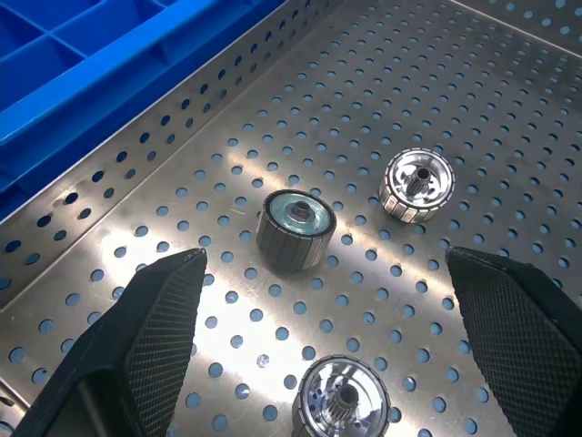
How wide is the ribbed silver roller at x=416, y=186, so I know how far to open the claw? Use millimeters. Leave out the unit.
40
